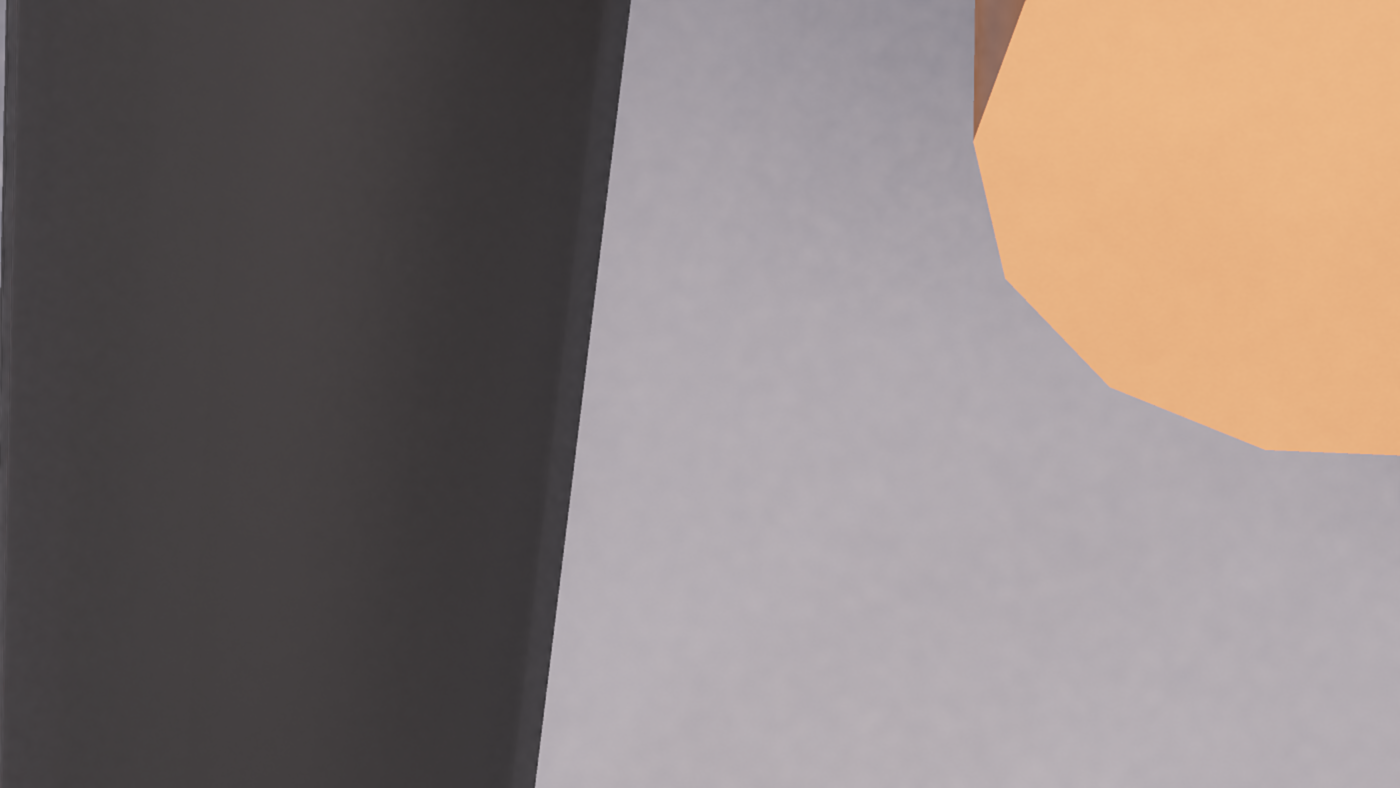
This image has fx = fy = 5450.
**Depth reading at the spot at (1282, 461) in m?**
1.27

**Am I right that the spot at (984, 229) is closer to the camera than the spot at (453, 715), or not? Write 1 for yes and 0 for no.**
0

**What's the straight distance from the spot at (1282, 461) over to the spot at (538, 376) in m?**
0.55

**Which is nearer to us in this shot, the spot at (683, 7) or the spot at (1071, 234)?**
spot at (1071, 234)

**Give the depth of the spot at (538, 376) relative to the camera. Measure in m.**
0.74

